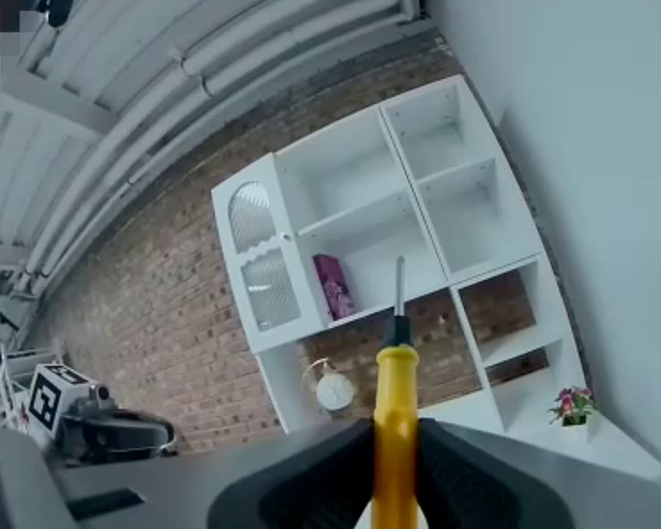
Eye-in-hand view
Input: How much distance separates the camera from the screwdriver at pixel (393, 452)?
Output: Measured from the camera, the screwdriver at pixel (393, 452) is 9.2cm away.
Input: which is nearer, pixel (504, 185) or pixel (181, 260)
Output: Checking pixel (504, 185) against pixel (181, 260), the one with less depth is pixel (504, 185).
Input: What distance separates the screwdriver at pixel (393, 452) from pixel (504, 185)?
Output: From the screwdriver at pixel (393, 452) to pixel (504, 185) it is 89.6cm.
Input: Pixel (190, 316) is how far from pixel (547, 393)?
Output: Straight-line distance, pixel (547, 393) to pixel (190, 316): 182.5cm.
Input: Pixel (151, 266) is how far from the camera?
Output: The range from the camera to pixel (151, 266) is 176.8cm.
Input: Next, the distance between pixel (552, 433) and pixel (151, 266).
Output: Going straight from pixel (552, 433) to pixel (151, 266) covers 226.6cm.
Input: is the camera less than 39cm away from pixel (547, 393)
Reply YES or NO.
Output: NO
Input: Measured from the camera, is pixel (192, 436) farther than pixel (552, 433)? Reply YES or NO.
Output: YES
